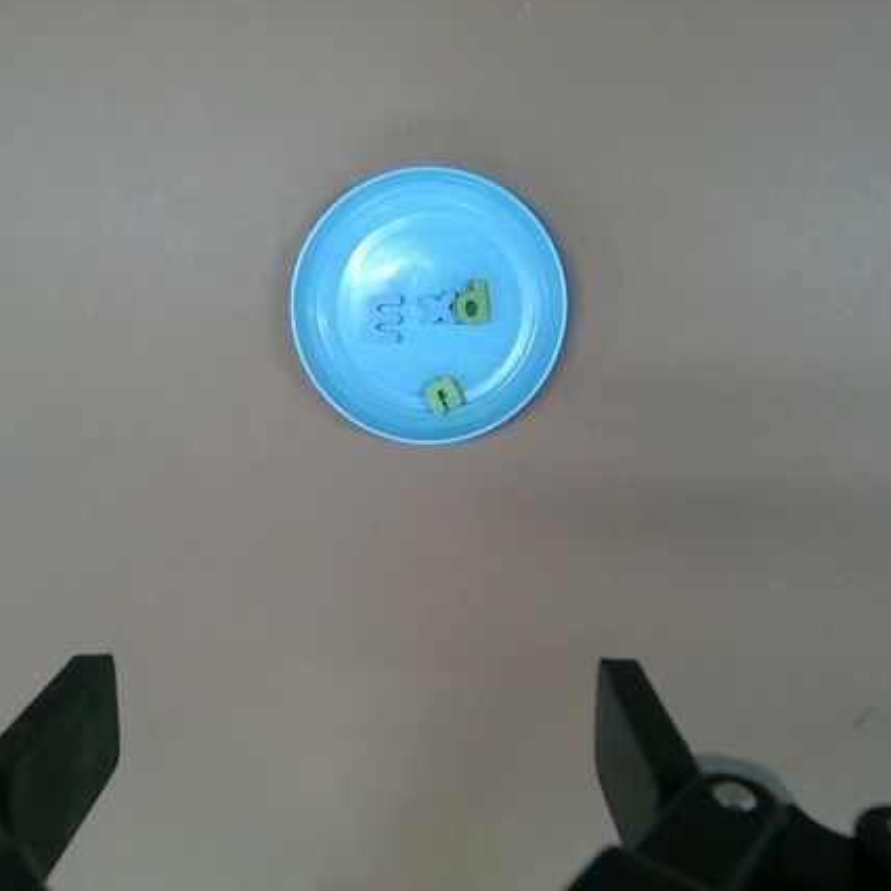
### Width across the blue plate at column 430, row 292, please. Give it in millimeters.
For the blue plate at column 430, row 292, the width is 197 millimeters.

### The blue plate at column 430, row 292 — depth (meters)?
In this image, the depth of the blue plate at column 430, row 292 is roughly 0.601 meters.

